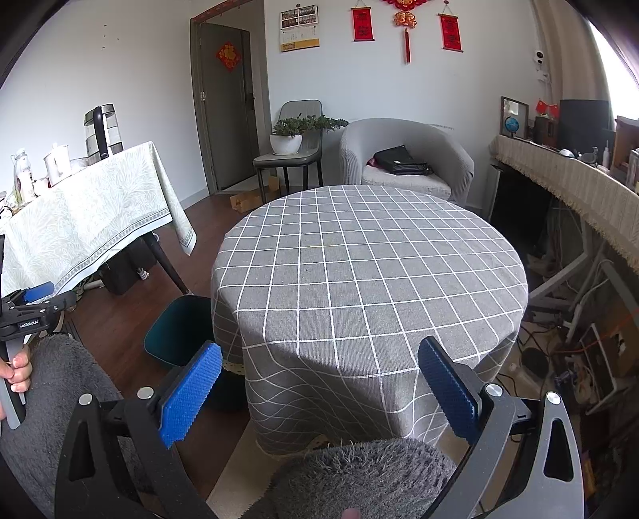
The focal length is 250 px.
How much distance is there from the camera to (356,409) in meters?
0.205

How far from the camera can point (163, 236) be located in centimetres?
166.2

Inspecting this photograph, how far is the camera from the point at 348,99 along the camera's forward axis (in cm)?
145.4

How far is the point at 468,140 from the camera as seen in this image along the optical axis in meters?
1.318

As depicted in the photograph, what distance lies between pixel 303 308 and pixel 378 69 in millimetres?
1800

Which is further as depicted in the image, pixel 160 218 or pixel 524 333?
pixel 524 333

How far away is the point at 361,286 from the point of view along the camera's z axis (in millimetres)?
272

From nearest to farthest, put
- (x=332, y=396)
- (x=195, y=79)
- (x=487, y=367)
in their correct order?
(x=332, y=396) → (x=487, y=367) → (x=195, y=79)

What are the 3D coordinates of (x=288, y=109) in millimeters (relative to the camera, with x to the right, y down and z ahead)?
(-233, -1225, 1587)

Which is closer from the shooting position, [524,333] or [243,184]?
[524,333]

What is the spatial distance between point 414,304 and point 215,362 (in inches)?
8.09

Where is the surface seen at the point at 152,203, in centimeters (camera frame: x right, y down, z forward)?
(-53.1, -21.0, 63.3)

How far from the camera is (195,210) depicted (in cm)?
204.4

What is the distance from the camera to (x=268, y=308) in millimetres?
250

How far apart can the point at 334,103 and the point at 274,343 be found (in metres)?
1.830

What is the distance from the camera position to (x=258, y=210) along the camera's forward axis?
469 millimetres

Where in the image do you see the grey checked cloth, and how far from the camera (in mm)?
(372, 271), 292 mm

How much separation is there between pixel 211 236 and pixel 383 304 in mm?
1579
